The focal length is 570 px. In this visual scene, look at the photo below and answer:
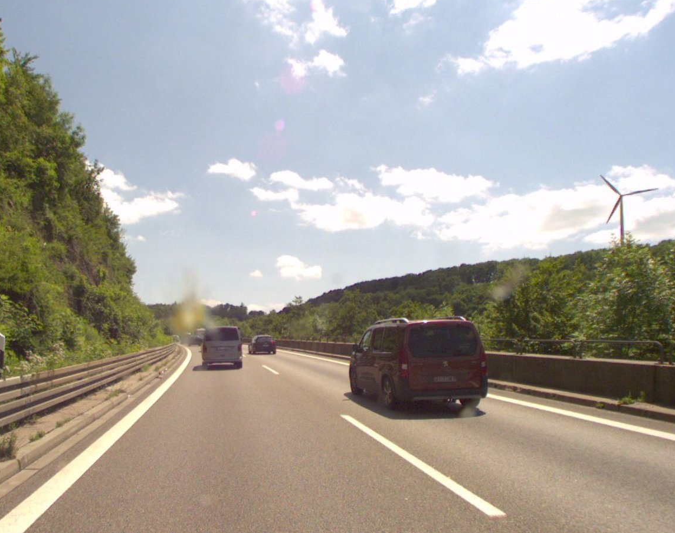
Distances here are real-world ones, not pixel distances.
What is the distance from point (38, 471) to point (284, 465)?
9.23ft

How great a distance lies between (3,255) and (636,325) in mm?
20295

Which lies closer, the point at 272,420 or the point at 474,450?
the point at 474,450

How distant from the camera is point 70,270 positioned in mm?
31363

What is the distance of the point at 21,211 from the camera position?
2888 centimetres

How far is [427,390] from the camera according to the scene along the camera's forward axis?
10.7 m

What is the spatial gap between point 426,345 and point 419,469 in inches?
169

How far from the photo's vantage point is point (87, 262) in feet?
123

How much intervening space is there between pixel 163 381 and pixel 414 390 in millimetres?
10777

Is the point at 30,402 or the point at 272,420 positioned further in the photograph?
the point at 272,420

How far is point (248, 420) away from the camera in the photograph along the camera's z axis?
9.83 metres

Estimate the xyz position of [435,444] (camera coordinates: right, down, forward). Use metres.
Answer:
(1.24, 2.39, 7.94)

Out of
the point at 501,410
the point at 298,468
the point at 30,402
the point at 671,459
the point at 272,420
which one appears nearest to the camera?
the point at 298,468

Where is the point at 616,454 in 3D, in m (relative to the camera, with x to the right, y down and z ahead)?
(3.25, 2.29, 7.58)

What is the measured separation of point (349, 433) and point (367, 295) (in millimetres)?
65204

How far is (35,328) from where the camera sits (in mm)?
14643

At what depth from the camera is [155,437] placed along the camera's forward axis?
317 inches

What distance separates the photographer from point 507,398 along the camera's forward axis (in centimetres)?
1344

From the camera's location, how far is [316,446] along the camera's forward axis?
7641 millimetres

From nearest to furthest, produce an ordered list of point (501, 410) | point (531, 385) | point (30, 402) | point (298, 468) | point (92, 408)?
point (298, 468), point (30, 402), point (92, 408), point (501, 410), point (531, 385)

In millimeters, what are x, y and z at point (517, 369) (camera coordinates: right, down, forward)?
(4508, 2727, 16163)

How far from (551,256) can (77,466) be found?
26.8m

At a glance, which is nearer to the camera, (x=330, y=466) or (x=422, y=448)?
(x=330, y=466)
